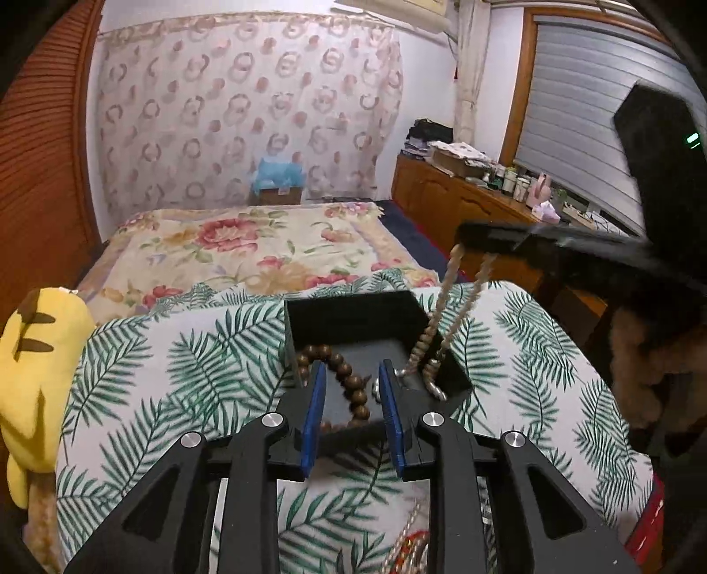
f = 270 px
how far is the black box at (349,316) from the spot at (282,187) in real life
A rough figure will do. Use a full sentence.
A string stretched from the spot at (282,187) to the black box at (349,316) would measure 67 in.
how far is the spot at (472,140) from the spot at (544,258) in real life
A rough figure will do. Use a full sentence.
A string stretched from the spot at (544,258) to the spot at (472,140) would measure 87 in.
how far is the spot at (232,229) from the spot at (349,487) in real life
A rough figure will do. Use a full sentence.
A string stretched from the spot at (349,487) to the spot at (232,229) would measure 43 in.
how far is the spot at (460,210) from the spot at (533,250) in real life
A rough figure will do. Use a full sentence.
A string stretched from the spot at (533,250) to the spot at (460,210) would measure 66 in.
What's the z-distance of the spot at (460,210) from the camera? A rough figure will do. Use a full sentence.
Along the camera's viewing axis, the spot at (460,210) is 61 in out.
